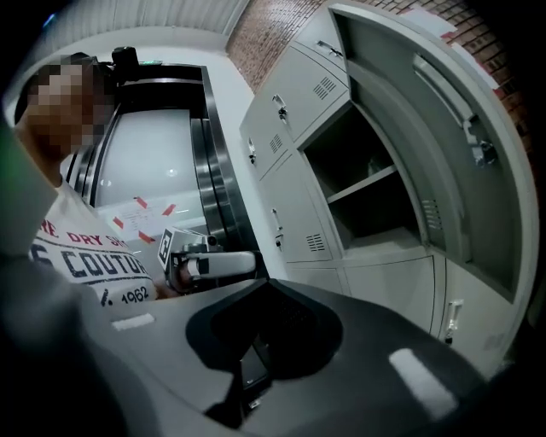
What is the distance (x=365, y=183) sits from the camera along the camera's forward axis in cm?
33.4

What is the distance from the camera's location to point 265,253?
641 millimetres

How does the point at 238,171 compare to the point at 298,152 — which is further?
the point at 238,171

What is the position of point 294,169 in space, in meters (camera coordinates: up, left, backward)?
(0.182, -0.084, -0.476)

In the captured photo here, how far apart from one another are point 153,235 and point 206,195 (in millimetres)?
390

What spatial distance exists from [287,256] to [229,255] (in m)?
0.497

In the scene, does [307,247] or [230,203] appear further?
[230,203]

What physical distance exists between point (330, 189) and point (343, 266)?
0.287 metres

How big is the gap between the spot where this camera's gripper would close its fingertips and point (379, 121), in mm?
406

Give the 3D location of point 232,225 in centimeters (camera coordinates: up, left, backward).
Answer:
(-4.5, 20.0, -61.9)

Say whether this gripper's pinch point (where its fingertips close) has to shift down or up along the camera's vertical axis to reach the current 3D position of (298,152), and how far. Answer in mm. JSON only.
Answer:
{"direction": "up", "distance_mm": 292}

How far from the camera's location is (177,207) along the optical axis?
2.156 feet

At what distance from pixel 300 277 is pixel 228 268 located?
499 millimetres

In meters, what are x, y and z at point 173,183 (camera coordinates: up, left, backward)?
(0.210, 0.621, -0.677)

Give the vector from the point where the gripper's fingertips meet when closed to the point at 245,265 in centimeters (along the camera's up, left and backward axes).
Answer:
(-0.6, 2.6, -4.0)

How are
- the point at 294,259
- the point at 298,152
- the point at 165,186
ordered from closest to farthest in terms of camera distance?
the point at 298,152 < the point at 294,259 < the point at 165,186

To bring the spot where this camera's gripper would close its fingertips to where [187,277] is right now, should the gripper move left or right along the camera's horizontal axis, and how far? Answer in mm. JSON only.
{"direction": "left", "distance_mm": 120}

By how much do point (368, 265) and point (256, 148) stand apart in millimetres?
715

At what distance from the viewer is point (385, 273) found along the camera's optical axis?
27.3 cm

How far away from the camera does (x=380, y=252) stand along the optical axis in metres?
0.294

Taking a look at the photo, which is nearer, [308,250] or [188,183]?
[308,250]

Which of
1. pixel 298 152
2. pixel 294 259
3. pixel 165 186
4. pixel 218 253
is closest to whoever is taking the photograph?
pixel 218 253

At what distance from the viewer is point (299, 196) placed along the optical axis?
486mm

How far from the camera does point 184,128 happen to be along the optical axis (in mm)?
812

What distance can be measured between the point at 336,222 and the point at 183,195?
0.831 m

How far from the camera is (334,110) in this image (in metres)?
0.298

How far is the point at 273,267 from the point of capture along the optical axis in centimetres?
63.9
